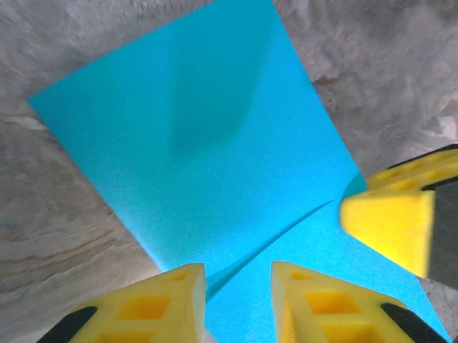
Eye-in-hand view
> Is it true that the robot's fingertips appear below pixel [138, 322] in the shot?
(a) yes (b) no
b
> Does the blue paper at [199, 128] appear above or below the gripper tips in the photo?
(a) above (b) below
a
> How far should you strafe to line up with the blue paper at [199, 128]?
15 mm left
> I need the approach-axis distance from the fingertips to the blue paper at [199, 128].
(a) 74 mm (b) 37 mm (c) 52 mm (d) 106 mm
b
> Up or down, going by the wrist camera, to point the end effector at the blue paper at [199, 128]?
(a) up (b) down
a
